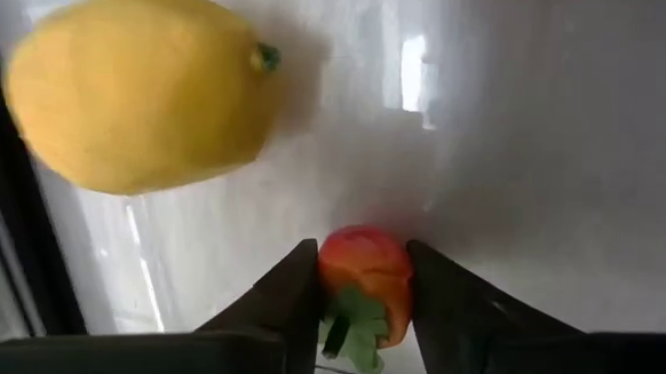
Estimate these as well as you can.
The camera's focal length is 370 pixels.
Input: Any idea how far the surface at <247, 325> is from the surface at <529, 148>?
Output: Around 8.1 centimeters, point to point.
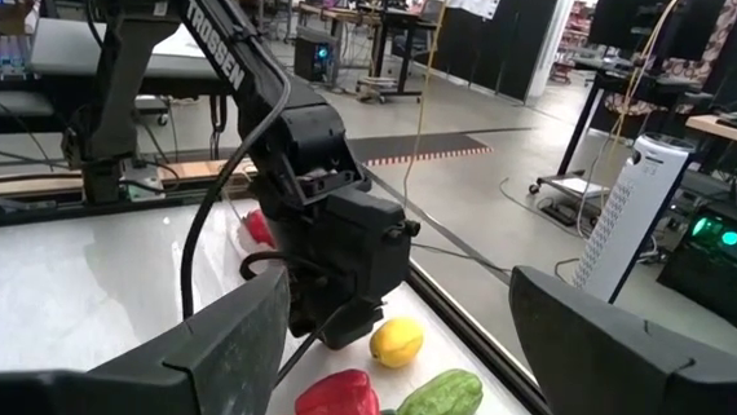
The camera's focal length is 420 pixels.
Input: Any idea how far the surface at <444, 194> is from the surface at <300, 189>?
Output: Around 301.1 centimeters, point to point.
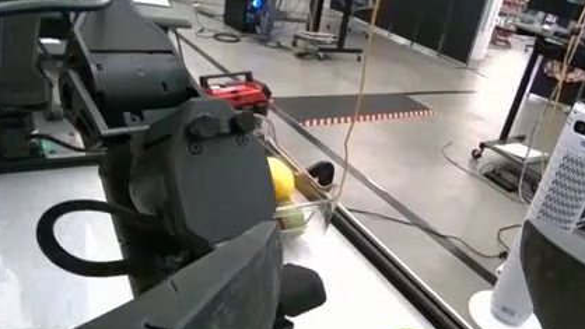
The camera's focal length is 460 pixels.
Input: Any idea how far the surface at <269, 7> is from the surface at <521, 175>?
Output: Around 365.5 centimeters, point to point.
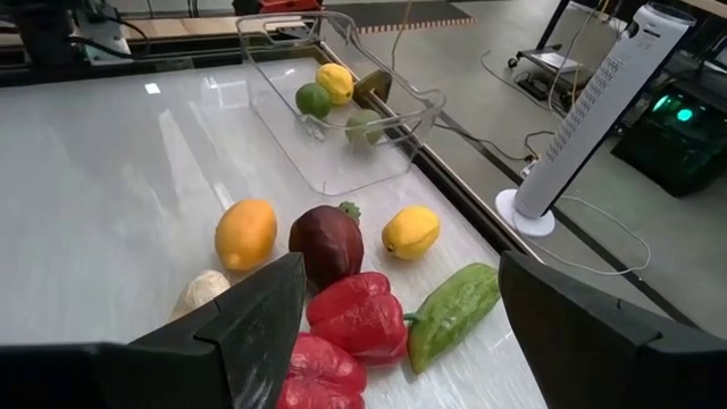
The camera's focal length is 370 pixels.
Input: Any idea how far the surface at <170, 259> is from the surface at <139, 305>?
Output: Around 5.1 centimeters, point to point.
